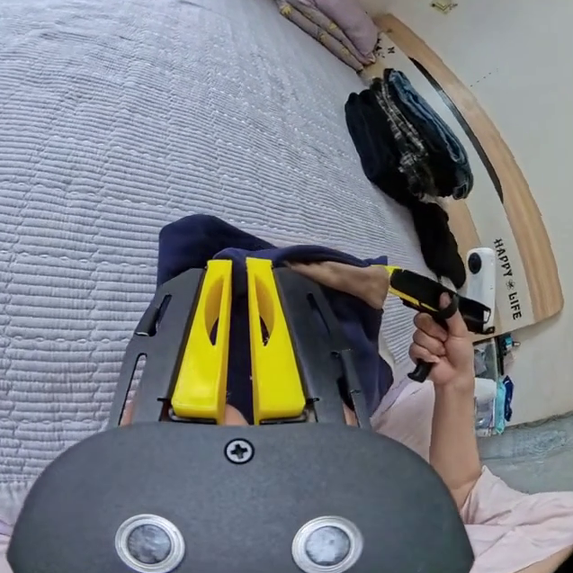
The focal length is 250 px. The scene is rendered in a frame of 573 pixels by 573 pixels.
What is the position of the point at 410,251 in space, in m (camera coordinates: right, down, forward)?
(0.407, -0.103, 0.775)

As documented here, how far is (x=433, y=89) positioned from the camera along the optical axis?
1.035m

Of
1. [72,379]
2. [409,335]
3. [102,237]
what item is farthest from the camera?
[409,335]

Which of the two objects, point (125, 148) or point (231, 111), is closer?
point (125, 148)

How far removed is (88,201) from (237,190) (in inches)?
7.77

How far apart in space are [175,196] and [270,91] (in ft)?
1.435

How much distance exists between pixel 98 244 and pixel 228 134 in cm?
27.6

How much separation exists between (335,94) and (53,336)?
3.637 feet

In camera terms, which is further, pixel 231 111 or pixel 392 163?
pixel 392 163

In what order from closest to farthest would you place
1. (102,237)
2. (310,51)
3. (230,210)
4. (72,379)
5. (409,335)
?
(72,379), (102,237), (230,210), (409,335), (310,51)

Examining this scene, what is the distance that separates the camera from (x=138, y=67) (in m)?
0.249

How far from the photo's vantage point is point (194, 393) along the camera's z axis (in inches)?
2.58

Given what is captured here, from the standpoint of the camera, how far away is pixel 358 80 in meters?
1.216

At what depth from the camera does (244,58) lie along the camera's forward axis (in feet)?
1.519

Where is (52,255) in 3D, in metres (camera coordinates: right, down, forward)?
(-0.196, -0.020, 0.153)

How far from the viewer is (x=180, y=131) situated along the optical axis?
282 mm

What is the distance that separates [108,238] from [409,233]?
2.903ft

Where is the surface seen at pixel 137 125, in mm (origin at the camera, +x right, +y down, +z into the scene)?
(-183, -200, 237)

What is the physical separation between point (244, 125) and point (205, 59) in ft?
0.648

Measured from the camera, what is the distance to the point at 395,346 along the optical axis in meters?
0.533

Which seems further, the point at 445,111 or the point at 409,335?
the point at 445,111

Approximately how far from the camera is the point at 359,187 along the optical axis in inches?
24.91

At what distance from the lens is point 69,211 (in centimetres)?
16.9
